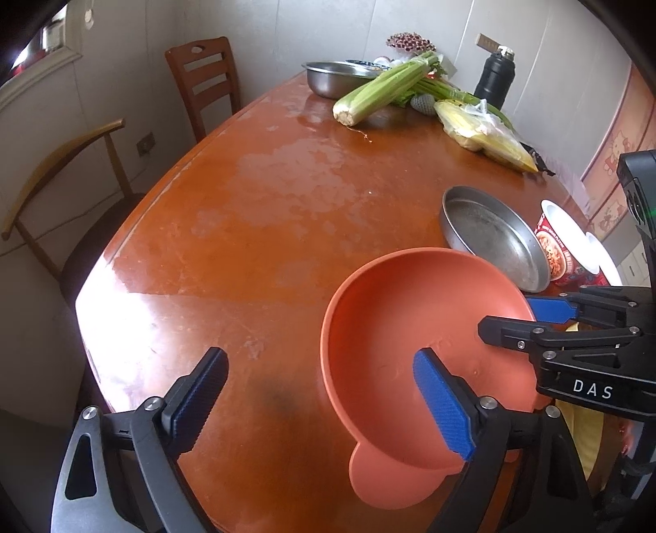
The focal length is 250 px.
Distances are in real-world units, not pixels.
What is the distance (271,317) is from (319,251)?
61 mm

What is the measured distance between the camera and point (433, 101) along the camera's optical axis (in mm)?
413

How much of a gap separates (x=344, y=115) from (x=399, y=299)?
11.45 inches

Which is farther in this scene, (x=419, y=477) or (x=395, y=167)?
(x=395, y=167)

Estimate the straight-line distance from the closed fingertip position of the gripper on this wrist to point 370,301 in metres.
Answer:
0.038

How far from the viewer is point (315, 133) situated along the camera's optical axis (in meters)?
0.298

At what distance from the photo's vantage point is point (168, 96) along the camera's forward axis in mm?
777

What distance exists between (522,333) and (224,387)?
0.169m

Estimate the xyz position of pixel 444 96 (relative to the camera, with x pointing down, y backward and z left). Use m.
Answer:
(-0.420, -0.414, -0.274)

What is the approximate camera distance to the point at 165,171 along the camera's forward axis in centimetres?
98.7

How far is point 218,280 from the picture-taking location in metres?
0.160

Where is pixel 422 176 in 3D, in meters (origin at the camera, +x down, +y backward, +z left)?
(-0.125, -0.268, -0.117)

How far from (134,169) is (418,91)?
1075 mm

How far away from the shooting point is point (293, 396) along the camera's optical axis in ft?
0.411

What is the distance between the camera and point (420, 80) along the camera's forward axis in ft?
1.272

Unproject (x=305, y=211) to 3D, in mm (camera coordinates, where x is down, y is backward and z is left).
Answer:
(-57, -205, 15)

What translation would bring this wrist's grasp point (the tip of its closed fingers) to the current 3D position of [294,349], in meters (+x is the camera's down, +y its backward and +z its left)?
(0.005, -0.010, 0.016)

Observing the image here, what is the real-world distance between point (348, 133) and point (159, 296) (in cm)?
30.7

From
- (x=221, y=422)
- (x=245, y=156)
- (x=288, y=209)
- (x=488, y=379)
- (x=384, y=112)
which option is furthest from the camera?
(x=384, y=112)

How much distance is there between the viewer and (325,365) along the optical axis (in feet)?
0.355

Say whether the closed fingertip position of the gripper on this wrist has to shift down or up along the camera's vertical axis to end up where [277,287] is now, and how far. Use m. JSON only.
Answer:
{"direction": "up", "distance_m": 0.031}

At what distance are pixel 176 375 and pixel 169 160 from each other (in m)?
1.282

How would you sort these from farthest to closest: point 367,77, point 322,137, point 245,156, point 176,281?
1. point 367,77
2. point 322,137
3. point 245,156
4. point 176,281

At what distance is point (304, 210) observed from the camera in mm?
206

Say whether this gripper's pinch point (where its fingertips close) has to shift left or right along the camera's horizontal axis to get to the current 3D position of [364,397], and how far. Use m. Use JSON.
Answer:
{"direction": "right", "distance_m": 0.021}

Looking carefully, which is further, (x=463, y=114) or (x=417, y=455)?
(x=463, y=114)

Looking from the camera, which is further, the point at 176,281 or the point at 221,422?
the point at 176,281
